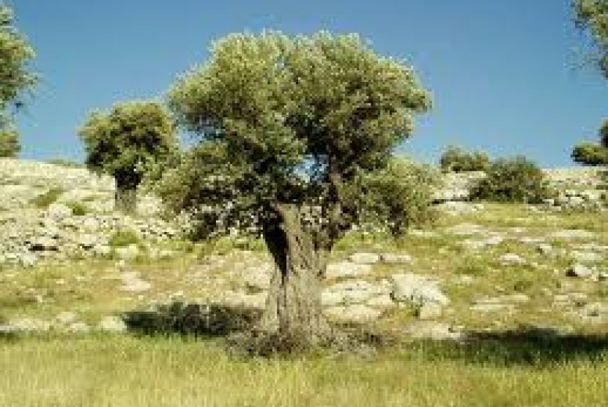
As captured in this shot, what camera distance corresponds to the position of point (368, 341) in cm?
2898

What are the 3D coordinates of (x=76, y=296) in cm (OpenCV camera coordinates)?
(-870, 357, 3831)

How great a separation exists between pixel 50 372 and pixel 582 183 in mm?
64063

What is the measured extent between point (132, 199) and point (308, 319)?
33632 mm

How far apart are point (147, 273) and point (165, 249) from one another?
455cm

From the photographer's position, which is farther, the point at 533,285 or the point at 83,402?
the point at 533,285

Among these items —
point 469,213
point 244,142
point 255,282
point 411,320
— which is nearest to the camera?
point 244,142

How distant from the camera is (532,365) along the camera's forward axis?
22156 mm

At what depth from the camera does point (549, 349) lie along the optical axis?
26406 mm

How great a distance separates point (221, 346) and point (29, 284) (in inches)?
645

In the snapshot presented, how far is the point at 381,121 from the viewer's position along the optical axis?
27.6 meters

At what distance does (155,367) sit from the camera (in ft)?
68.5

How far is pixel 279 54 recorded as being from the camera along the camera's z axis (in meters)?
27.9

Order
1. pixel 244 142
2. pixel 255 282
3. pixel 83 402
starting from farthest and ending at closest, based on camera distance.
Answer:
pixel 255 282 → pixel 244 142 → pixel 83 402

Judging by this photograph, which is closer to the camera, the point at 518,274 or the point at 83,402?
the point at 83,402

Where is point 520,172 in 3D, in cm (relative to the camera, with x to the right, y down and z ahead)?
(1473, -212, 6812)

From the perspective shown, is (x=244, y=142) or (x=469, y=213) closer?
(x=244, y=142)

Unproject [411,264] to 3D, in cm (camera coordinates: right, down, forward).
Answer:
(452, 258, 4222)

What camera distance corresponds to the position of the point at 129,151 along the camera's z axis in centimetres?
5725

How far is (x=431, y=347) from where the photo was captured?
90.1 feet

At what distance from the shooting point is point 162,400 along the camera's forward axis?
1611cm

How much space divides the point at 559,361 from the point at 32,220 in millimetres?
36744

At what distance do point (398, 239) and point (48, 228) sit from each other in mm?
25489
